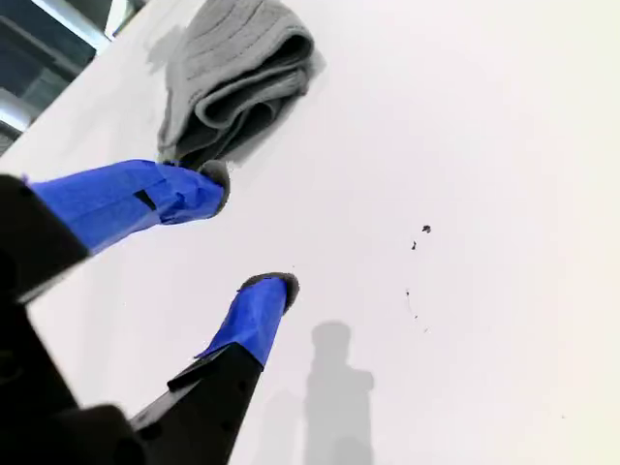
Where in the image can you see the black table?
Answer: I can't answer that: there isn't a black table in the photo.
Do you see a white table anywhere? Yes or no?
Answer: Yes.
